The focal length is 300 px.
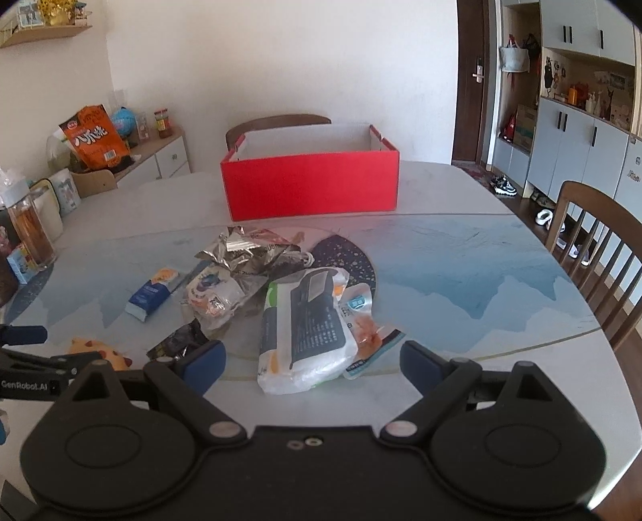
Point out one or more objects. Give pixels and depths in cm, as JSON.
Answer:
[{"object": "tissue pack", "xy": [305, 321], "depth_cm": 23.6}, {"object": "open red box", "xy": [311, 184], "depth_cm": 45.6}]

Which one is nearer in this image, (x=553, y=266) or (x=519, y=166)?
(x=553, y=266)

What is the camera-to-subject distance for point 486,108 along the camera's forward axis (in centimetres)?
239.4

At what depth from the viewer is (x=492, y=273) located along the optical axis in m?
0.353

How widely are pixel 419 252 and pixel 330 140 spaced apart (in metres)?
0.352

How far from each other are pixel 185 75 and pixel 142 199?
2.714ft

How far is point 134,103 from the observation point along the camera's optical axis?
1.065 metres

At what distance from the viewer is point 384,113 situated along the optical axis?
3.835 ft

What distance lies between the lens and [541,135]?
5.505 feet

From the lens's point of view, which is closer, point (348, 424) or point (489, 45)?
point (348, 424)

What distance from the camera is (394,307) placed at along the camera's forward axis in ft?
1.049

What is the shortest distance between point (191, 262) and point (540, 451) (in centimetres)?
43.9

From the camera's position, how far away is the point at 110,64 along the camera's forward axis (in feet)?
2.960

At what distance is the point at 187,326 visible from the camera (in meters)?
0.272

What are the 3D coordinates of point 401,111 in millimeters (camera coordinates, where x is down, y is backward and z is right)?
(-720, -1157, 370)

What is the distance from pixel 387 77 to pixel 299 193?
0.984m

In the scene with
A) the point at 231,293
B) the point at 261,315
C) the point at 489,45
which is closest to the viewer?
the point at 231,293

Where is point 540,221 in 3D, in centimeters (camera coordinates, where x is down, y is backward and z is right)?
(-38.1, -175.1, 167.5)
